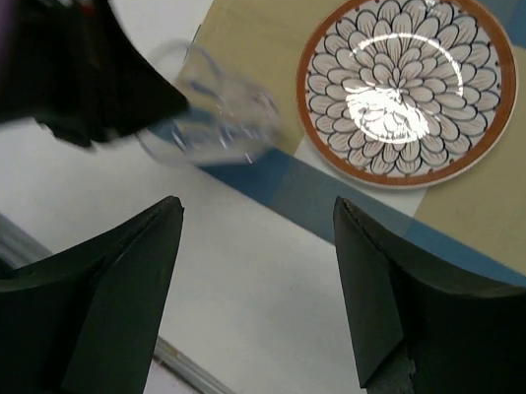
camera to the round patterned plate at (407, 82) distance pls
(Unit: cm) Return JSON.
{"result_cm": 39.5}
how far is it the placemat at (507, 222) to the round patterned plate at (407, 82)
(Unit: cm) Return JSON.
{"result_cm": 16.6}
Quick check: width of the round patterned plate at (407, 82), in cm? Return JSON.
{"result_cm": 20.2}
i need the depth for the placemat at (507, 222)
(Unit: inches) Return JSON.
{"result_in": 14.2}
